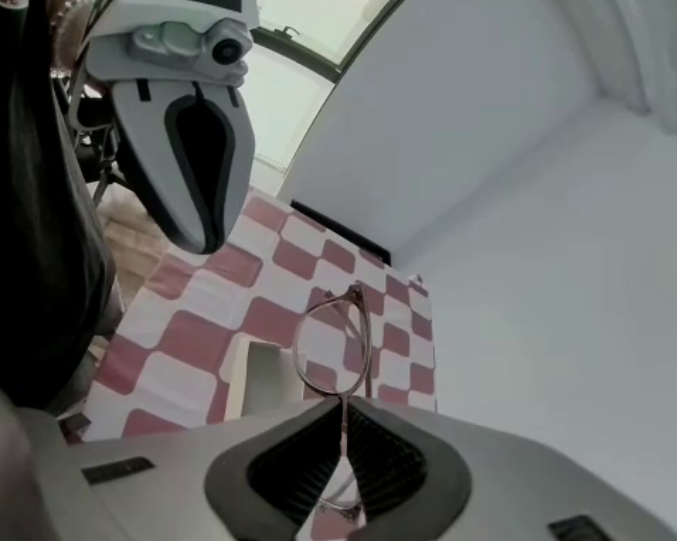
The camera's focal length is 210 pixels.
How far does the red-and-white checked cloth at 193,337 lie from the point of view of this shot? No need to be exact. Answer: It's roughly 25 cm from the lens.
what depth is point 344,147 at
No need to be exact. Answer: About 121 cm from the camera.
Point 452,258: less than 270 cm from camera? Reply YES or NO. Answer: YES
